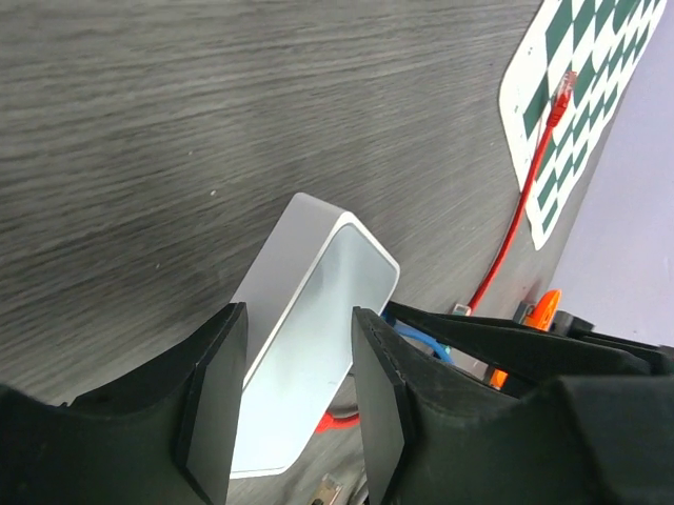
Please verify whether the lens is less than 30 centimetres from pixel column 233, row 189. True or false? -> True.
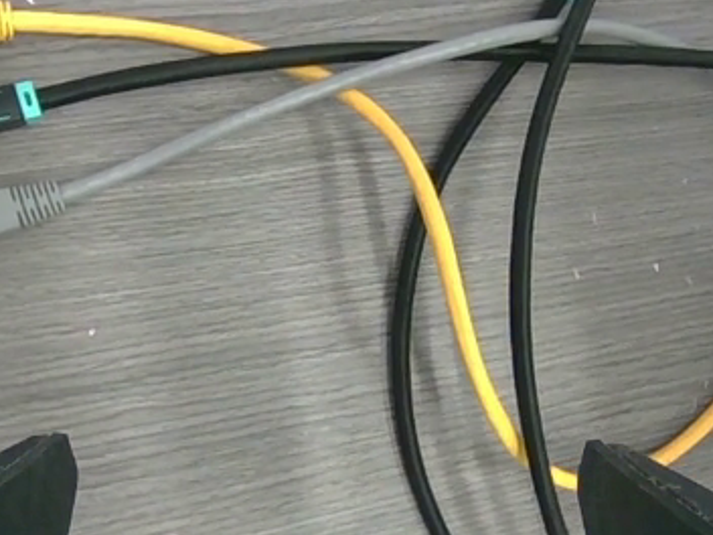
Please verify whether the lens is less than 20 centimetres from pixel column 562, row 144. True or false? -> False.
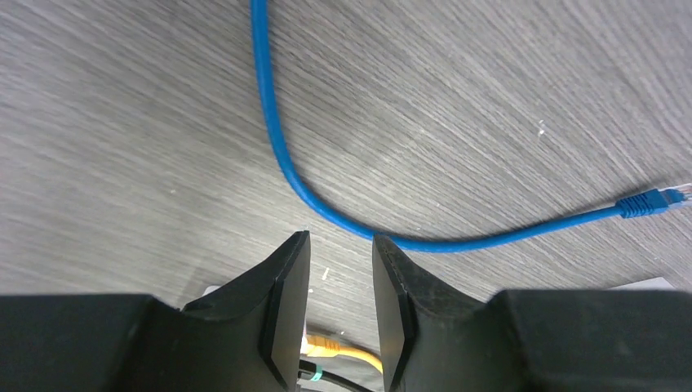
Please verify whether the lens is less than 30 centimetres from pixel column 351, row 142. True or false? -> True.
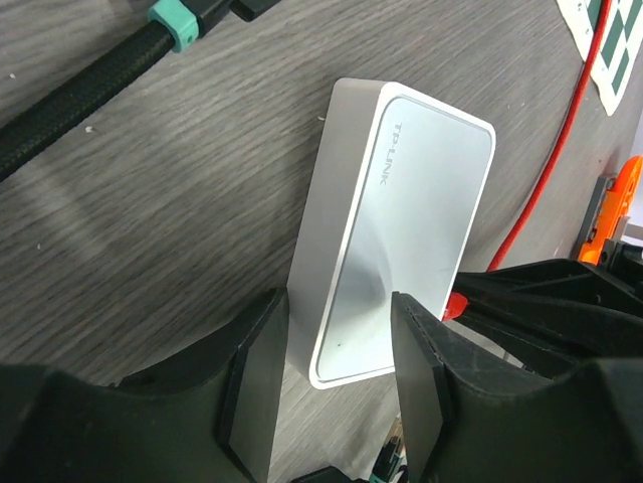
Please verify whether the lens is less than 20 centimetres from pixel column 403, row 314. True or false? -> True.
